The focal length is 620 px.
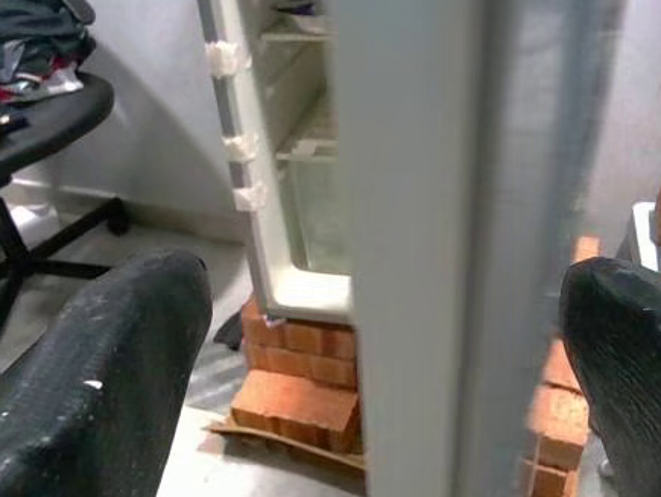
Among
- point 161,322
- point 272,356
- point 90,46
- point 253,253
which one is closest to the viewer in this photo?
point 161,322

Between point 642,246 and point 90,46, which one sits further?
point 90,46

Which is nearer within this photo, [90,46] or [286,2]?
[286,2]

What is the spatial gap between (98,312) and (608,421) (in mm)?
69

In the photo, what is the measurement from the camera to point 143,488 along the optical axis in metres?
0.077

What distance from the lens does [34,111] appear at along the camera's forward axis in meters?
1.108

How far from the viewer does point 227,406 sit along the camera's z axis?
3.685 feet

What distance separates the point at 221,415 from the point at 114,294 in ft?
3.566

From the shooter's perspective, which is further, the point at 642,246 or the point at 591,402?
the point at 642,246

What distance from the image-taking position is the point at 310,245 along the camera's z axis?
3.285ft

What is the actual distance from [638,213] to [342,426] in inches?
23.45

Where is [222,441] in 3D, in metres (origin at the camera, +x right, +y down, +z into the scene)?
(-0.187, 0.335, 1.065)

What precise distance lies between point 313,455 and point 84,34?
0.898 meters

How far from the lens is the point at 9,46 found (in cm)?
110.3

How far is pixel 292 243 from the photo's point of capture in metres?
0.997

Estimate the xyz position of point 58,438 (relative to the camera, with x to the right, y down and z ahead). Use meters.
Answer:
(-0.026, 0.018, 0.059)

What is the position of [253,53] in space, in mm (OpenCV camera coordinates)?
(-102, -255, 800)

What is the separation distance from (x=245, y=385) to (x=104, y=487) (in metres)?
1.045

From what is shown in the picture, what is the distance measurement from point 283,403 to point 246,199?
1.219ft

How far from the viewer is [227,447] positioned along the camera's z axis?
105.3 cm

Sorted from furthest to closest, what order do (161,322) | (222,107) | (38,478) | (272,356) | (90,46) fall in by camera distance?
(90,46) > (272,356) > (222,107) > (161,322) > (38,478)

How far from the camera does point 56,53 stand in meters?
1.149

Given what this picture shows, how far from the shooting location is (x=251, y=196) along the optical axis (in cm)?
87.0
